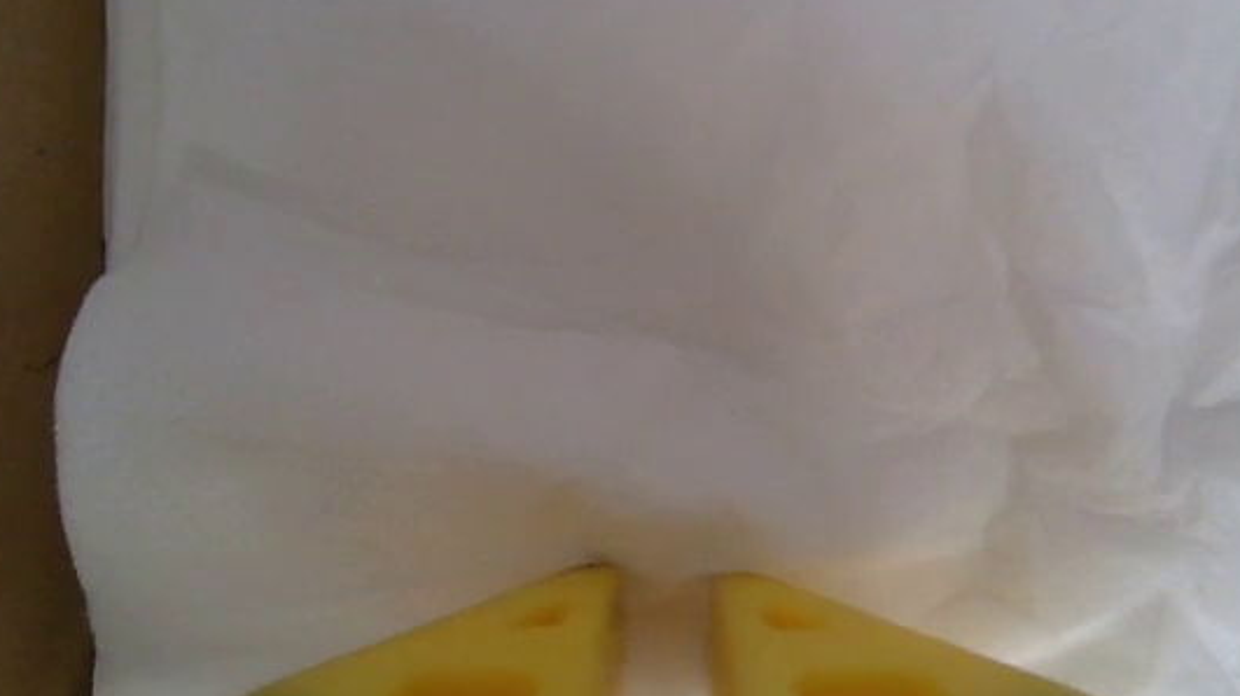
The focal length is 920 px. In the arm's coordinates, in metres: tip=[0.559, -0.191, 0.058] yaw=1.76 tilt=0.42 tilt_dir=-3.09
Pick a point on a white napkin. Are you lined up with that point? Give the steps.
White napkin: at (746, 178)
Spot straight below the gripper: (667, 614)
Error right in the image ≈ 0.005 m
Error up in the image ≈ 0.043 m
Image right, in the arm's axes = (cos(yaw), sin(yaw)) = (cos(1.76), sin(1.76)) = (-0.188, 0.982)
Image up, in the arm's axes = (-sin(yaw), cos(yaw)) = (-0.982, -0.188)
Move = error right · image right + error up · image up = 0.005 · (-0.188, 0.982) + 0.043 · (-0.982, -0.188) = (-0.043, -0.003) m
Goal = tip + move = (0.559, -0.191) + (-0.043, -0.003) = (0.516, -0.194) m
Length of the move = √((-0.043)² + (-0.003)²) = 0.043 m
Lined up (within 0.02 m)? 0.043 ≥ 0.02, so no
